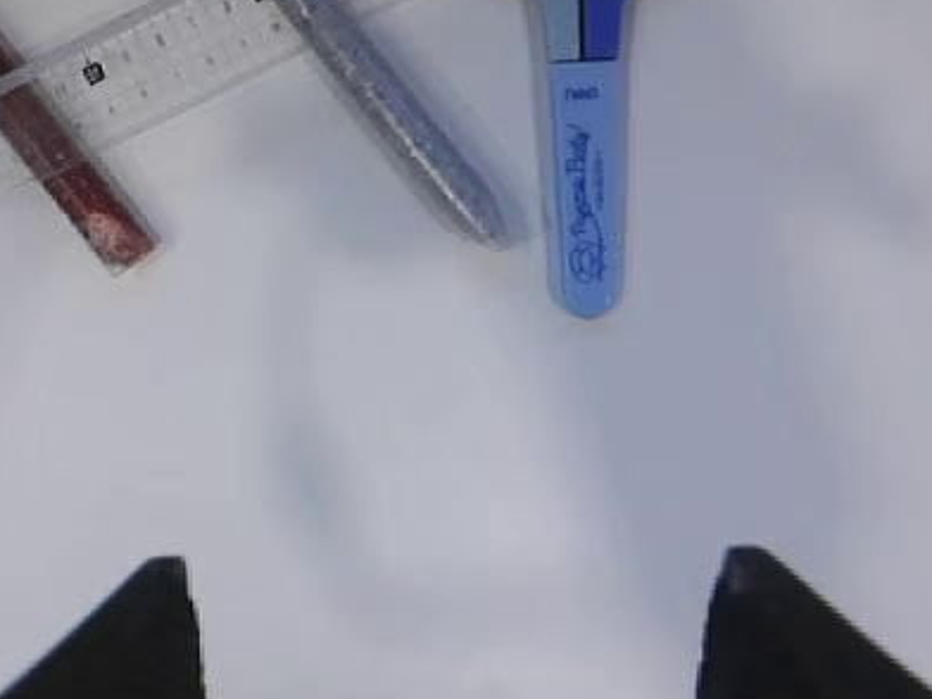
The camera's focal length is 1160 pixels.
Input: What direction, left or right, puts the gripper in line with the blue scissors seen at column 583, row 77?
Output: right
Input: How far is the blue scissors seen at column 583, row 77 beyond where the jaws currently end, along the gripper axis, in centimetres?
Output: 21.2cm
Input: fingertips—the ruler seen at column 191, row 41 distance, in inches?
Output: 9.0in
